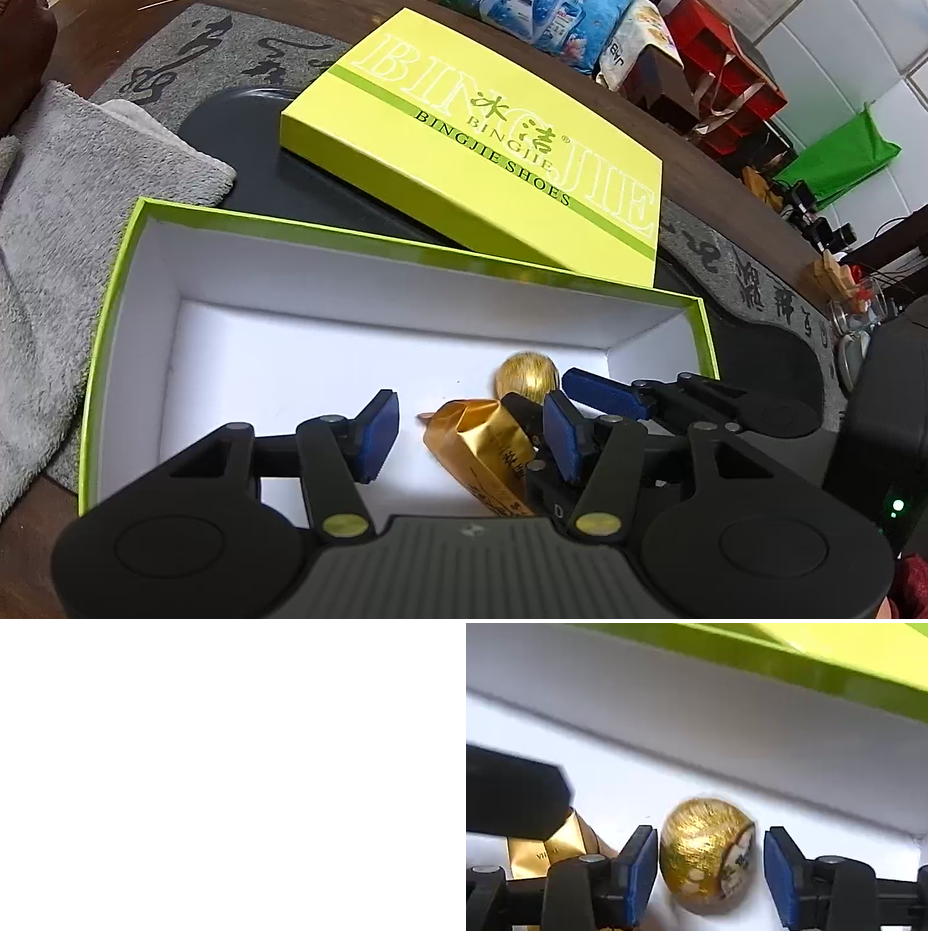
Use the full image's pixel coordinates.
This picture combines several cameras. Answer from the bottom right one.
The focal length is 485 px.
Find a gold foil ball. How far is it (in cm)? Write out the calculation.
Pixel: (706, 859)
Edges: (707, 797), (707, 906)
Span in pixels = 906 - 797 = 109 px
Actual span ≈ 3.4 cm
Distance from the camera = focal length · actual span / span in pixels = 485 · 3.4 / 109 = 15.1 cm
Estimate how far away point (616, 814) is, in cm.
20.5
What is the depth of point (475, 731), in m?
0.233
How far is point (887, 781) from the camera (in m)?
0.162
